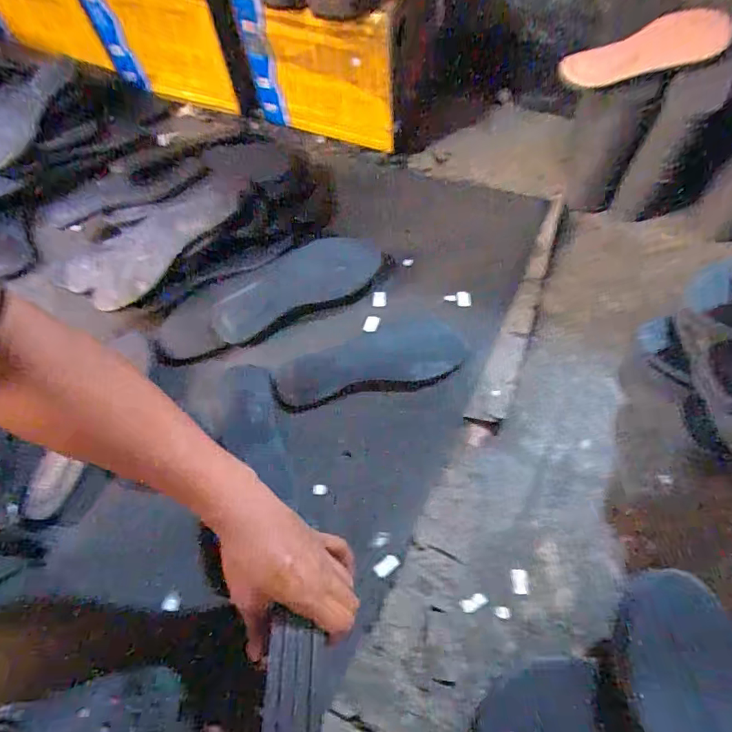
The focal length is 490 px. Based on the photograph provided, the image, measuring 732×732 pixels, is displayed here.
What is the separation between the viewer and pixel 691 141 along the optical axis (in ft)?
2.189

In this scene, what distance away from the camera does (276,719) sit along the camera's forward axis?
1.529ft

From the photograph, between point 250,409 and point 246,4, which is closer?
point 250,409

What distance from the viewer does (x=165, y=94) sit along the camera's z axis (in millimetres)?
983

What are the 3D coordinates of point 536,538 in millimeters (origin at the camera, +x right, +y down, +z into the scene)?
(190, 192, 541)

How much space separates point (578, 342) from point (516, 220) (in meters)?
0.218

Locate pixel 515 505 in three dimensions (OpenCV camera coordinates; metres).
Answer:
(0.173, 0.161, 0.561)

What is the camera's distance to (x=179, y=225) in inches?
27.74

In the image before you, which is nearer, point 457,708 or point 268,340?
point 457,708

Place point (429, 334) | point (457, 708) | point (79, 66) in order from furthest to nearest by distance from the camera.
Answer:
point (79, 66), point (429, 334), point (457, 708)

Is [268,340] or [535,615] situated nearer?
[535,615]

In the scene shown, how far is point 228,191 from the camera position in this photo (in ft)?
2.316

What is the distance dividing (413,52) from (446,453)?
0.552m

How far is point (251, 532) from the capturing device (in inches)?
15.91

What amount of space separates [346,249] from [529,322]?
10.99 inches

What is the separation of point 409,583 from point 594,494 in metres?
0.236

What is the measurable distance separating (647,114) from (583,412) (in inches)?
16.38

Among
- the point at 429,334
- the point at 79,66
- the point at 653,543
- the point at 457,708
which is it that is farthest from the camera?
the point at 79,66

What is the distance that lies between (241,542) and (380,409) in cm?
26.4

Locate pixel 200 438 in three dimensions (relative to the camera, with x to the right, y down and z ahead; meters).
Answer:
(-0.140, 0.061, 0.413)

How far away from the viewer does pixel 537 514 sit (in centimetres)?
55.5

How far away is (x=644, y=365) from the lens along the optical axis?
1.954 feet

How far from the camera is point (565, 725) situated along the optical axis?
1.458ft
